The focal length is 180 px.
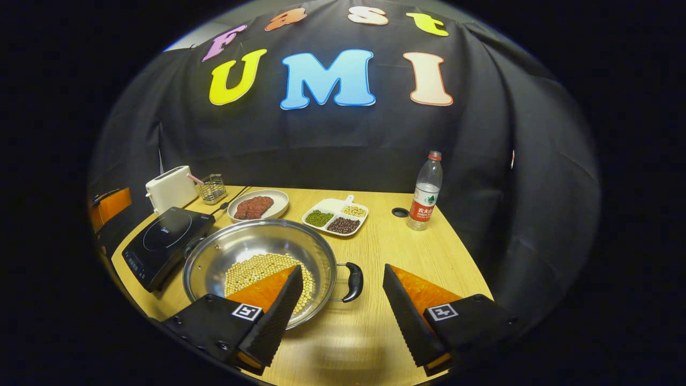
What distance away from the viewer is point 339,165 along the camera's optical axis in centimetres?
63.6

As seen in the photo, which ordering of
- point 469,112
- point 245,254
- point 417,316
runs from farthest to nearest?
1. point 469,112
2. point 245,254
3. point 417,316

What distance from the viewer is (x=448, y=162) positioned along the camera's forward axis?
57.5 cm

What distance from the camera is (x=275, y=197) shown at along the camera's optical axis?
0.575 m

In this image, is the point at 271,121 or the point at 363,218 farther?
the point at 271,121

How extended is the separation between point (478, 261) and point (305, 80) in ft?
3.652

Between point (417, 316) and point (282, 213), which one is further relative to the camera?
point (282, 213)

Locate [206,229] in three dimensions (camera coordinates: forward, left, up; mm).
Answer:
(330, 354, -94)

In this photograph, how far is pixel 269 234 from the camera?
1.101 ft

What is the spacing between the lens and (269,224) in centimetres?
33.9

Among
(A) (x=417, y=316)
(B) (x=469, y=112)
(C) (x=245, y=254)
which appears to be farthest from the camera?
(B) (x=469, y=112)

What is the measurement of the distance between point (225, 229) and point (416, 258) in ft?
1.344

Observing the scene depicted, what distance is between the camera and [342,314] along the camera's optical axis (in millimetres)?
211

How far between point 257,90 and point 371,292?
32.35 inches

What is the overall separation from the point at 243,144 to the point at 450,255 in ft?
2.755

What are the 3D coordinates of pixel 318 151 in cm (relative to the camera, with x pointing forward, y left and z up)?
(62.0, 9.8, 19.2)

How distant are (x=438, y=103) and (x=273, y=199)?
720mm

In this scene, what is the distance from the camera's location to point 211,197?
0.510m

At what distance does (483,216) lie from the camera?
0.603 metres

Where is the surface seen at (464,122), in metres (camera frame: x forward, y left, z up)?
(0.482, -0.462, 0.325)

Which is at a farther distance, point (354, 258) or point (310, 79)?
point (310, 79)

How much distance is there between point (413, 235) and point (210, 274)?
0.464 metres

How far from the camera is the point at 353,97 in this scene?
0.510 metres
